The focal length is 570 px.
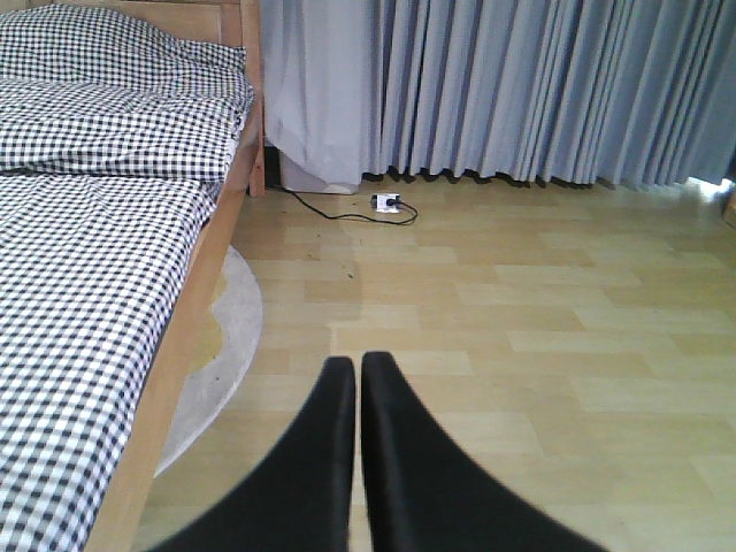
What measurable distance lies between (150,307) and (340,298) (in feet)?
3.027

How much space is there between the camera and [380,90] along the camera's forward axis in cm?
238.8

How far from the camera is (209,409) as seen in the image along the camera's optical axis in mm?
1335

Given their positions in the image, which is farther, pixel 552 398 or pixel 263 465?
pixel 552 398

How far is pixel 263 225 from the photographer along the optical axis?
2.173 m

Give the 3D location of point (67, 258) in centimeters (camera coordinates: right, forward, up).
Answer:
(-48.8, 96.9, -0.8)

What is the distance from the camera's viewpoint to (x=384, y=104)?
7.969 feet

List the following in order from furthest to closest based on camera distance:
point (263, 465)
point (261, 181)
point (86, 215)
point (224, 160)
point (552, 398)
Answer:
point (261, 181), point (552, 398), point (224, 160), point (86, 215), point (263, 465)

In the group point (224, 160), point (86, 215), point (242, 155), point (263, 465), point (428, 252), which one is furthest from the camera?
point (428, 252)

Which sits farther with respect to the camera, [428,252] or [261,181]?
[261,181]

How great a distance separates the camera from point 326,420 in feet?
0.296

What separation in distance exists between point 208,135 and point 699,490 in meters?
1.356

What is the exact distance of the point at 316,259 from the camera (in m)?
1.978

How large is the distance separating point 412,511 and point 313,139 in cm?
228.0

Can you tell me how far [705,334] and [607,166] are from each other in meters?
1.112

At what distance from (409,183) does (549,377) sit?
129.7cm

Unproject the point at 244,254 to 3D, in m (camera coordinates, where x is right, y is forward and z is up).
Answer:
(-0.389, 1.981, -0.005)

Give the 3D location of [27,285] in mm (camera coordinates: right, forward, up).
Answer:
(-511, 892, -50)

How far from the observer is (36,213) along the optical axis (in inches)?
43.29

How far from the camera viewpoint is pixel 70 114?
1.348m

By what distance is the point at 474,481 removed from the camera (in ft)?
0.244

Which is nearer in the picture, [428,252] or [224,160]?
[224,160]

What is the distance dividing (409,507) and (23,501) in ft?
2.149
